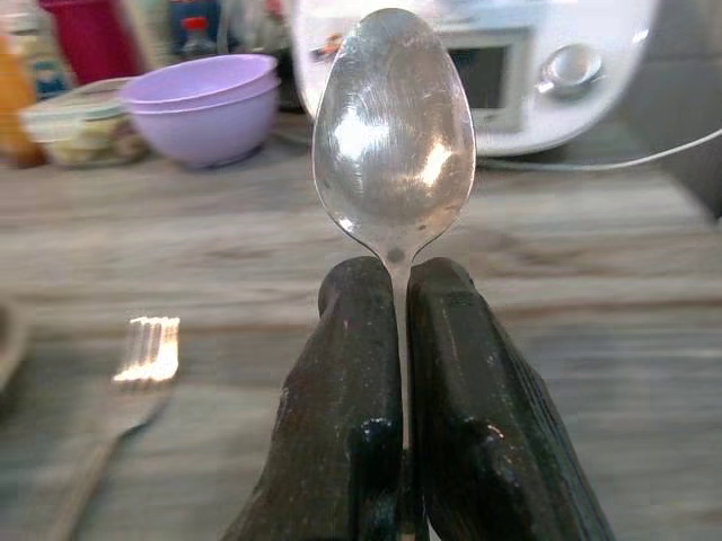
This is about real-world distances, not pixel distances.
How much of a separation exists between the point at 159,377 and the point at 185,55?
0.494m

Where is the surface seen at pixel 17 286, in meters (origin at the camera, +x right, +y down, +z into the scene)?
(-0.216, 0.015, 0.286)

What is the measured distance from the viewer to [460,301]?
7.5 cm

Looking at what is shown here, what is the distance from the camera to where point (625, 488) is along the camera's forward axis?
146mm

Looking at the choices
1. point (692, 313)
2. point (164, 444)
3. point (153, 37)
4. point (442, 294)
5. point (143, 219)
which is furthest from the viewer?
point (153, 37)

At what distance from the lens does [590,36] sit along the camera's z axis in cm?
32.4

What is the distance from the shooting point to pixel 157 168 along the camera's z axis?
0.448m

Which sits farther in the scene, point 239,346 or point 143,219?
point 143,219

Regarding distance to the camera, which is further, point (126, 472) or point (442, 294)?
point (126, 472)

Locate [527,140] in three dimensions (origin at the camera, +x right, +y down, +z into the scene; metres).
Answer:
(0.123, -0.090, 0.334)

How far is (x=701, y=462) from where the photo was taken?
0.150 m

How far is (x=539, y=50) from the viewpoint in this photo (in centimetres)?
33.4

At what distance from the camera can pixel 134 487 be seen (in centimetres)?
16.2

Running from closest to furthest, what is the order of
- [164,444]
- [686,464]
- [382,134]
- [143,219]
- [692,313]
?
[382,134] < [686,464] < [164,444] < [692,313] < [143,219]

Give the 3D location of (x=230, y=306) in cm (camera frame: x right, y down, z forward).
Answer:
(-7.0, 2.3, 24.7)

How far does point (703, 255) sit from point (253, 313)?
24.4 centimetres

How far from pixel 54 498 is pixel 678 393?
233mm

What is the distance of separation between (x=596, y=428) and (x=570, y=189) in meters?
0.204

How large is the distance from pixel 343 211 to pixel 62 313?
21.7cm

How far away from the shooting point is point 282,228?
318 mm

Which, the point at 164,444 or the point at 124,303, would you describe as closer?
the point at 164,444

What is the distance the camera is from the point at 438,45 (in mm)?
116

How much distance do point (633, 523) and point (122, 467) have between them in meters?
0.174
